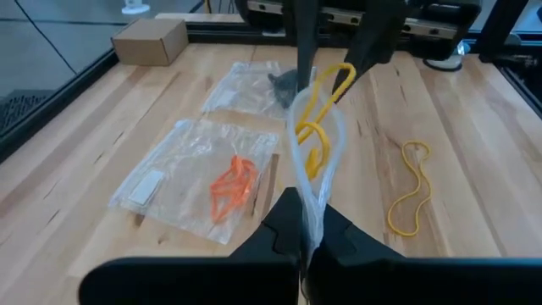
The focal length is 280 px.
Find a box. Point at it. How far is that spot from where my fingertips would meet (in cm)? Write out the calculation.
Where the fingertips would meet: at (298, 203), depth ≈ 11.0 cm
Box: at (149, 42), depth ≈ 50.1 cm
Ahead = object depth - fingertip depth = 50.1 - 11.0 = 39.1 cm
Right of the fingertips ≈ -23.8 cm
Down from the fingertips ≈ -22.5 cm
Total distance = √(ahead² + right² + down²) = √(39.1² + (-23.8)² + (-22.5)²) = 51.0 cm
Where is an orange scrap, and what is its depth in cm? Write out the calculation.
Position in the image: (232, 185)
Edge pixels: (211, 215), (252, 163)
Size in the image = √((252 - 211)² + (215 - 163)²) = 66 px
Physical size ≈ 7.9 cm
Distance = focal length · physical size / size in the image = 280 · 7.9 / 66 = 33.5 cm
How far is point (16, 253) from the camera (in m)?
0.27
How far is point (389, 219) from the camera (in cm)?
28.2
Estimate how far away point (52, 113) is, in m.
0.42
